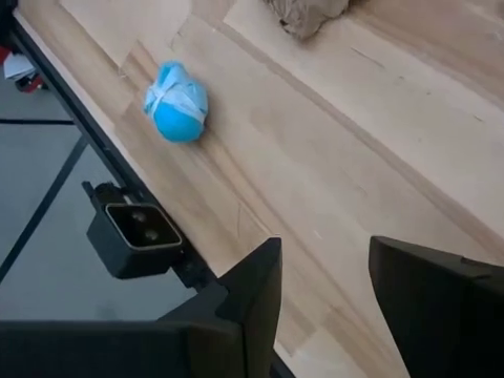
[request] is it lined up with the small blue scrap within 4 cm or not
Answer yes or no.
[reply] No
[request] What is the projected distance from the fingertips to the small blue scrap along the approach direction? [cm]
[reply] That'd be 14.3 cm.
